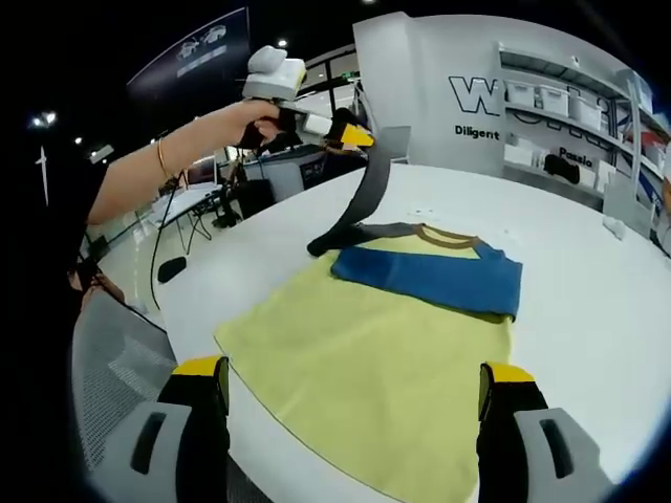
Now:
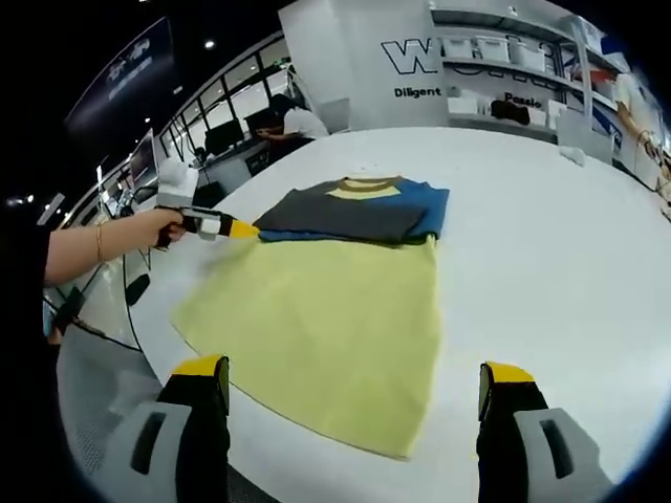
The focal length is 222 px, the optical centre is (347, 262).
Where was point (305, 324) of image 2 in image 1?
[348, 358]
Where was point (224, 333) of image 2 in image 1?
[265, 346]
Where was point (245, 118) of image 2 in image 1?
hidden
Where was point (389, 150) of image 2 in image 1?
[446, 195]
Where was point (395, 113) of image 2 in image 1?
[453, 150]
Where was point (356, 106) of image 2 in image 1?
[417, 136]
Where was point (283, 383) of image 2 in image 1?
[317, 407]
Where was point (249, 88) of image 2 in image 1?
[313, 94]
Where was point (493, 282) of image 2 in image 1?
[518, 354]
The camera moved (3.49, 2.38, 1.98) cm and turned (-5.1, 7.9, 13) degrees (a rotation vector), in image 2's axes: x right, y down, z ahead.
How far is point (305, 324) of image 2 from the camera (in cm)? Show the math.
In image 1: (348, 358)
Lens distortion: too large to triangulate
Estimated depth ≈ 22.4 cm
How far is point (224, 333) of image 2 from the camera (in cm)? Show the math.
In image 1: (265, 346)
Lens distortion: too large to triangulate
Estimated depth ≈ 23.6 cm
